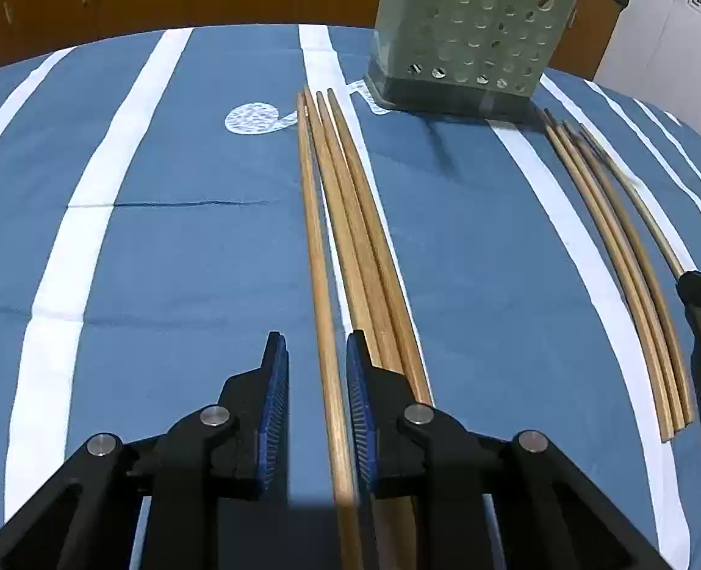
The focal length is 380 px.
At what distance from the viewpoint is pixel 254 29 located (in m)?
0.290

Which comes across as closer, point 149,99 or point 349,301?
point 349,301

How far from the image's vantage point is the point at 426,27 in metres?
0.189

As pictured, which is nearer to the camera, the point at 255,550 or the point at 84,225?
the point at 255,550

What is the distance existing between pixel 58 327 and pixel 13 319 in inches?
1.08

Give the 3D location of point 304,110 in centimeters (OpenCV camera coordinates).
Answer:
(-2.7, -10.9, 21.7)

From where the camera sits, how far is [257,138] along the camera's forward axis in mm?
196

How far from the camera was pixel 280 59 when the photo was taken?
0.850 feet

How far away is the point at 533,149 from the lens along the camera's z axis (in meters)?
0.242

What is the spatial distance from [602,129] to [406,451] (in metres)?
0.399

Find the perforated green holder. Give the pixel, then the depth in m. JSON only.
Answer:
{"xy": [471, 30], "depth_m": 0.192}

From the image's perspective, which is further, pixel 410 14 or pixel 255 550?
pixel 410 14

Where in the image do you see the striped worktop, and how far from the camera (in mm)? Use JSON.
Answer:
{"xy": [172, 244], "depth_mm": 150}

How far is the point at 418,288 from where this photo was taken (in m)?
0.159

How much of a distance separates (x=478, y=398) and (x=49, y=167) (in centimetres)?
25.2

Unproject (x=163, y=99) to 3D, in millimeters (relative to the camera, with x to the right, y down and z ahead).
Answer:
(-125, -123, 209)

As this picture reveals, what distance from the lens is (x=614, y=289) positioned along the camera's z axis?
0.584ft

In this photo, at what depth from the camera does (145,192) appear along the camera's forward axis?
0.534 feet

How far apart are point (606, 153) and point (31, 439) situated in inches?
17.14
